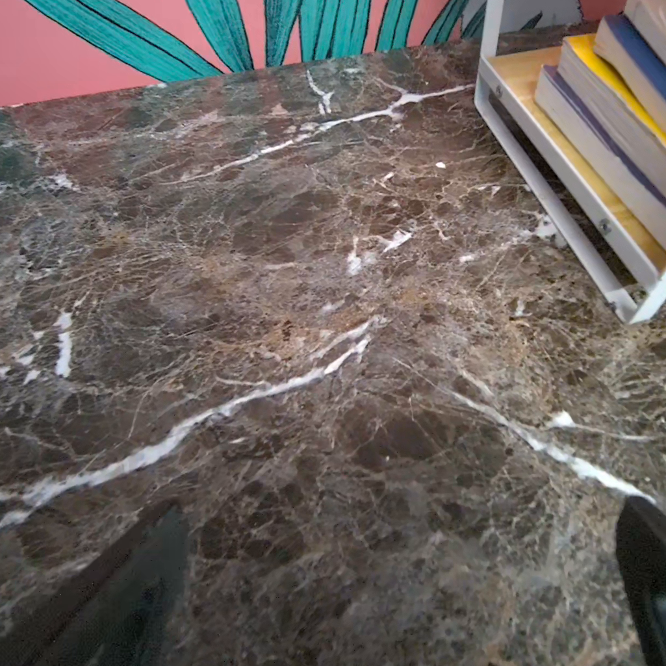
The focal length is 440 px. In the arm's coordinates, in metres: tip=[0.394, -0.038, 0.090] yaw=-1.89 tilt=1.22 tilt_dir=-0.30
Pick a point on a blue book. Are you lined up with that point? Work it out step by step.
Blue book: pixel (621, 47)
Where the gripper would land if lowered straight down: (403, 593)
Error right in the image ≈ 0.116 m
Error up in the image ≈ 0.201 m
Image right, in the arm's axes = (cos(yaw), sin(yaw)) = (cos(-1.89), sin(-1.89)) = (-0.314, -0.949)
Image up, in the arm's axes = (-sin(yaw), cos(yaw)) = (0.949, -0.314)
Move = error right · image right + error up · image up = 0.116 · (-0.314, -0.949) + 0.201 · (0.949, -0.314) = (0.154, -0.173) m
Target = tip + move = (0.394, -0.038) + (0.154, -0.173) = (0.548, -0.211) m
Length of the move = √(0.154² + (-0.173)²) = 0.232 m
Lined up (within 0.02 m)? 0.232 ≥ 0.02, so no
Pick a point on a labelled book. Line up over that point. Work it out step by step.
Labelled book: pixel (613, 158)
Where the gripper would land if lowered straight down: (403, 593)
Error right in the image ≈ 0.108 m
Error up in the image ≈ 0.159 m
Image right, in the arm's axes = (cos(yaw), sin(yaw)) = (cos(-1.89), sin(-1.89)) = (-0.314, -0.949)
Image up, in the arm's axes = (-sin(yaw), cos(yaw)) = (0.949, -0.314)
Move = error right · image right + error up · image up = 0.108 · (-0.314, -0.949) + 0.159 · (0.949, -0.314) = (0.117, -0.152) m
Target = tip + move = (0.394, -0.038) + (0.117, -0.152) = (0.511, -0.190) m
Length of the move = √(0.117² + (-0.152)²) = 0.192 m
Lined up to begin with (within 0.02 m)? 0.192 ≥ 0.02, so no
